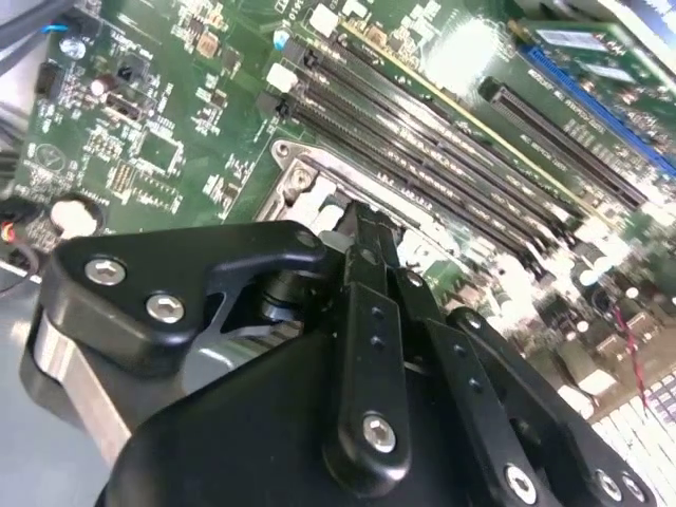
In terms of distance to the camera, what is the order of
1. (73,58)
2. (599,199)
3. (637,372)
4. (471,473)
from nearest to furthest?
(471,473) → (73,58) → (599,199) → (637,372)

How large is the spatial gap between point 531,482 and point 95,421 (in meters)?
0.07

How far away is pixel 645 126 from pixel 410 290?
105mm

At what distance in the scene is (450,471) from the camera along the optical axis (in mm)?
69

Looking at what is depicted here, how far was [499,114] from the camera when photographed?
0.572 ft

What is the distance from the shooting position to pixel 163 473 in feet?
0.16

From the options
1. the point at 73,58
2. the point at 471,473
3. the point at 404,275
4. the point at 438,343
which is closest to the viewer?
the point at 471,473

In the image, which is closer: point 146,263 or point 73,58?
point 146,263

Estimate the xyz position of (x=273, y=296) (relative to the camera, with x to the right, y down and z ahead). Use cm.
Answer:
(-1.6, 1.1, 10.7)

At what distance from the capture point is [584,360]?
8.86 inches

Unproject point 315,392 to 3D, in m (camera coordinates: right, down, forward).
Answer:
(-0.004, 0.024, 0.073)

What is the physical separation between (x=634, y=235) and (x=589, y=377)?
7.7 cm

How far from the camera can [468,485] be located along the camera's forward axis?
66 millimetres

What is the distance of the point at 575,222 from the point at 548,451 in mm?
139

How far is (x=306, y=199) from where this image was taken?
18.7 cm

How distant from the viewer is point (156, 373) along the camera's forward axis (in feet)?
0.23

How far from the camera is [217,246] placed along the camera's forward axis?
91 millimetres

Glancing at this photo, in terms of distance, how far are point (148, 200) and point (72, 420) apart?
138 mm

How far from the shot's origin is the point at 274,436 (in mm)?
61

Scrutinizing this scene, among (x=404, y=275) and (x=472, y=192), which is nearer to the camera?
(x=404, y=275)

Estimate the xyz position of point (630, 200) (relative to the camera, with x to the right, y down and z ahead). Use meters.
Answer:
(0.132, -0.023, 0.185)

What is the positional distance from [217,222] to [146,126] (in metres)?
0.05

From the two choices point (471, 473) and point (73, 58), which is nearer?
point (471, 473)
